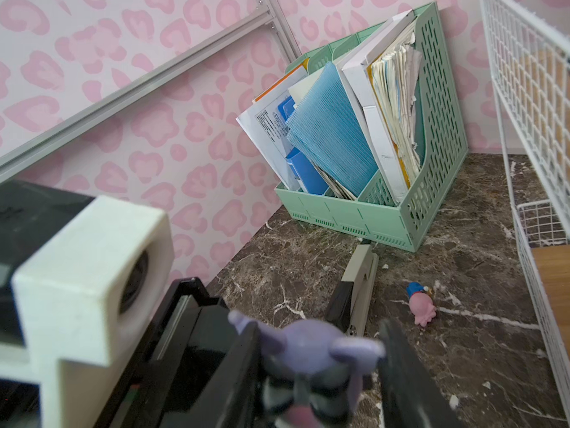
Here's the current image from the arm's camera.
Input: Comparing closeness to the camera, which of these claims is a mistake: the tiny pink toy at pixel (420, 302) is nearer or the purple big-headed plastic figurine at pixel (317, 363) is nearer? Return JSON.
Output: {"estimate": "the tiny pink toy is nearer"}
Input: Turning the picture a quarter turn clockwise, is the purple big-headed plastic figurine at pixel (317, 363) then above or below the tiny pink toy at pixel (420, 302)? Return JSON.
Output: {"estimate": "above"}
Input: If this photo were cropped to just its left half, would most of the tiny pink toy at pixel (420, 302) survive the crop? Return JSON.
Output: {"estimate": "no"}
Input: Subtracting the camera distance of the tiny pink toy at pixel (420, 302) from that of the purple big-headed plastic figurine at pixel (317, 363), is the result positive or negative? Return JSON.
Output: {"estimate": "negative"}
